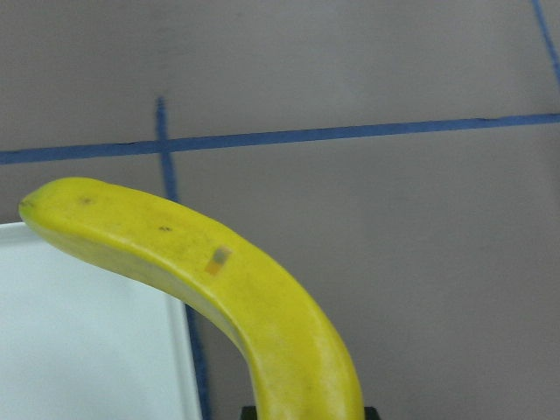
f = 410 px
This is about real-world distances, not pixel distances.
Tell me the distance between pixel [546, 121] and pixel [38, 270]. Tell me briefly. Straight-line distance, pixel [546, 121] to pixel [38, 270]: 46.6 centimetres.
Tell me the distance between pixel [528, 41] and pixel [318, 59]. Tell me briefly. Straight-line distance, pixel [528, 41] to pixel [318, 59]: 23.5 centimetres.
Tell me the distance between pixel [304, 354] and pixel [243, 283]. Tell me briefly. Straight-line distance, pixel [304, 354] to pixel [243, 283]: 3.1 centimetres.
